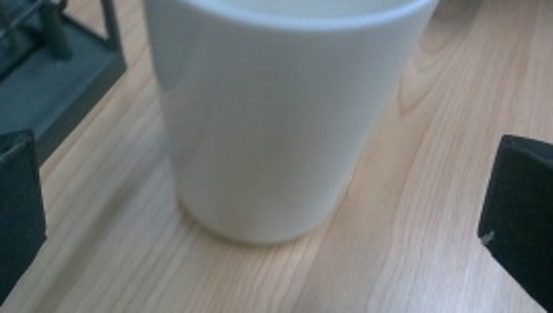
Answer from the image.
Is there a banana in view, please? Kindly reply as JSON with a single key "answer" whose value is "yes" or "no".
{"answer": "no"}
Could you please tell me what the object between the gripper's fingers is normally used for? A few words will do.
Holding drinks
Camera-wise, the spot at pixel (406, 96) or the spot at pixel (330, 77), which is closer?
The spot at pixel (330, 77)
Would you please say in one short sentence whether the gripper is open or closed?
The gripper is open.
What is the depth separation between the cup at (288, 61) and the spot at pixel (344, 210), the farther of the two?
86 mm
